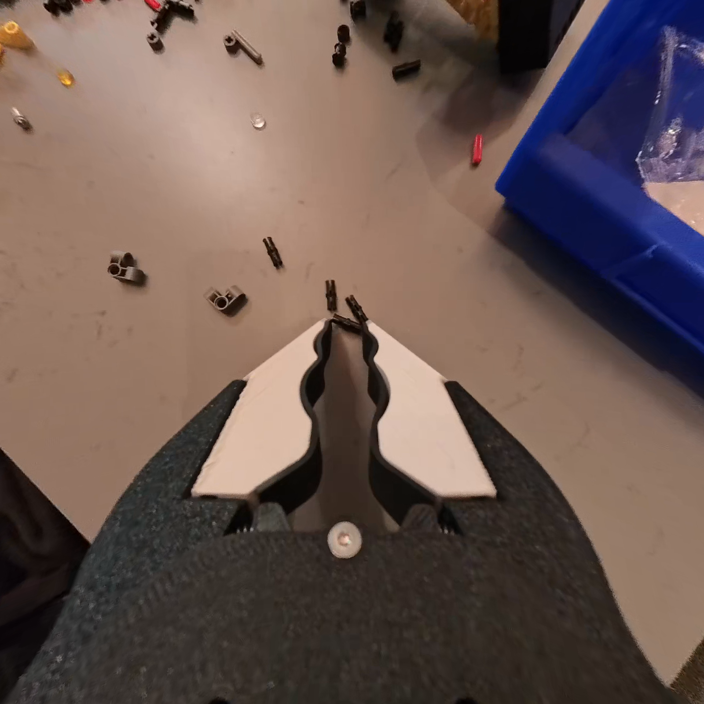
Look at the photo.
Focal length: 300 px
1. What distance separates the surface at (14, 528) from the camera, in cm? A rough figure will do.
23 centimetres
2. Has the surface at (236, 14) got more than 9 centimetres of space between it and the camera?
Yes
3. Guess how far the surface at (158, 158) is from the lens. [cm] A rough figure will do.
17 centimetres
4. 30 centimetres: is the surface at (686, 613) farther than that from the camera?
No
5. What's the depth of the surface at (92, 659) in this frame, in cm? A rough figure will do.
4 centimetres
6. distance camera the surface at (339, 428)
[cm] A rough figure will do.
15 centimetres
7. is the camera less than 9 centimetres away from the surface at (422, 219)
No
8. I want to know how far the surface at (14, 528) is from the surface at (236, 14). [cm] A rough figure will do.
39 centimetres
